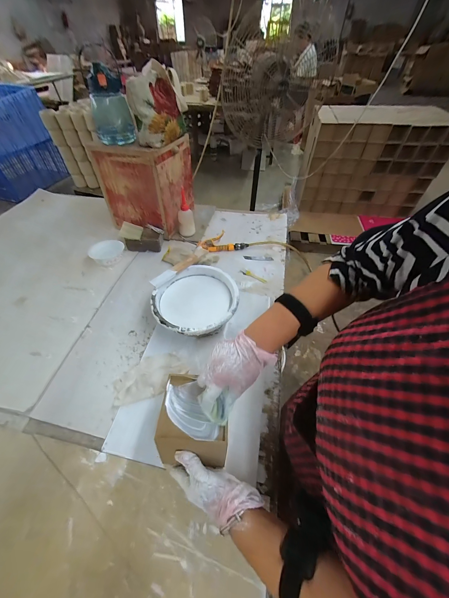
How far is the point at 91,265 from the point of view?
78.6cm

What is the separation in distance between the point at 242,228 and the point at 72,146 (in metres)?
2.276

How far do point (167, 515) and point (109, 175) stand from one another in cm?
91.4

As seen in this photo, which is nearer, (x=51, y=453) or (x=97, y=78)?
(x=51, y=453)

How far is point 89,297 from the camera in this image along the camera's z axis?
27.21 inches

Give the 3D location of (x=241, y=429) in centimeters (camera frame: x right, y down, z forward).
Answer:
(3.4, 26.3, 48.5)

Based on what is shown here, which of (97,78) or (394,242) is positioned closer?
(394,242)

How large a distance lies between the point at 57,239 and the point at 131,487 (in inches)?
34.75

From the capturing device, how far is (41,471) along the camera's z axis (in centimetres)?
43.4

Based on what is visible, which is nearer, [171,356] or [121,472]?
[121,472]

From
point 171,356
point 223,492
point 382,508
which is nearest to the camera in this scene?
point 382,508

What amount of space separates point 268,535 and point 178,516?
18.4cm

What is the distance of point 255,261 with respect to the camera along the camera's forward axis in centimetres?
81.4

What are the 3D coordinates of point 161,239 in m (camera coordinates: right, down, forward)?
(-0.234, -0.222, 0.852)

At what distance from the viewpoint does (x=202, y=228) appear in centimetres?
94.7

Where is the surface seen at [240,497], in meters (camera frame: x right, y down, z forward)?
(0.021, 0.272, 0.334)

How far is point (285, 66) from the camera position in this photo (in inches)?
38.75

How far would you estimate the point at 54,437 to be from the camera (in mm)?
471

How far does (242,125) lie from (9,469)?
177.6 cm

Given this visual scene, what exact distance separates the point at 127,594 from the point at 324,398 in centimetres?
41.3

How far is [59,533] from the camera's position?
0.388 m

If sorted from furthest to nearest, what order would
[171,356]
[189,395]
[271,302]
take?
[271,302], [171,356], [189,395]

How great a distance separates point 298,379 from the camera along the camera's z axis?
1251 millimetres
